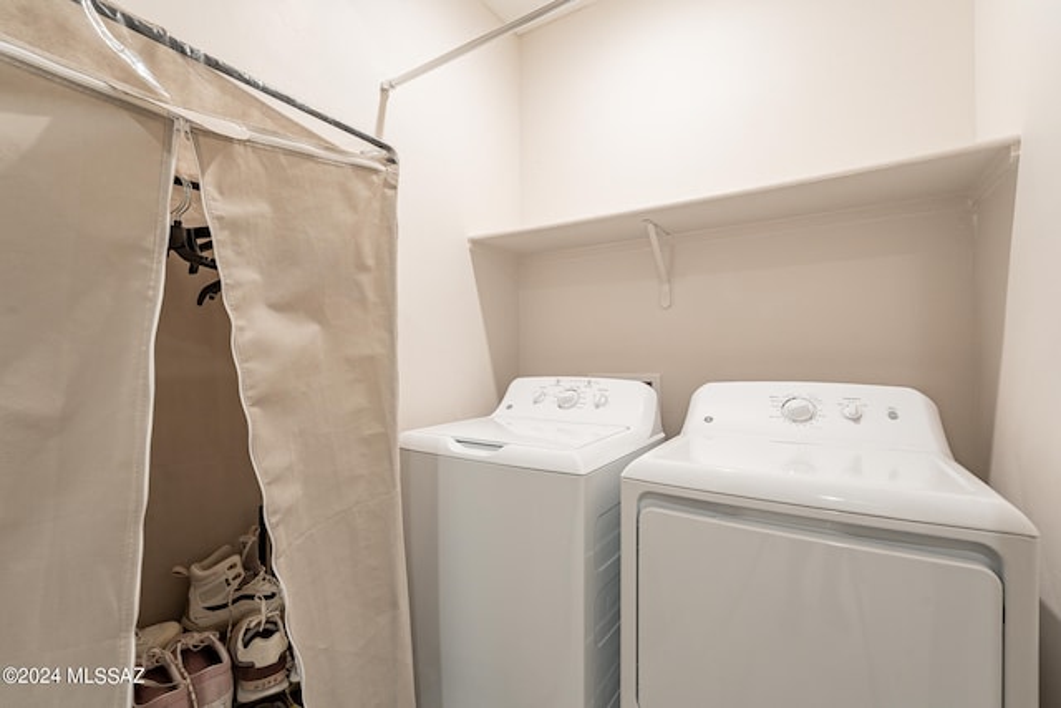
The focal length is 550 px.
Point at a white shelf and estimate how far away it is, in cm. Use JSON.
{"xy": [778, 203], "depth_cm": 168.6}
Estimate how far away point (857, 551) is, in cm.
102.6
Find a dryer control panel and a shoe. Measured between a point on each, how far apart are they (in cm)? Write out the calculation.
Dryer control panel: pixel (816, 415), depth ≈ 148.3 cm
Shoe: pixel (226, 591), depth ≈ 126.5 cm
Gap in the image plane ≈ 151.4 cm
Depth gap = 148.3 - 126.5 = 21.8 cm
Distance = sqrt(gap in the image plane^2 + depth gap^2) = sqrt(151.4^2 + 21.8^2) = 153.0 cm
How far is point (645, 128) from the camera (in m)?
2.128
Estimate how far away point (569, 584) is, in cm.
129.0
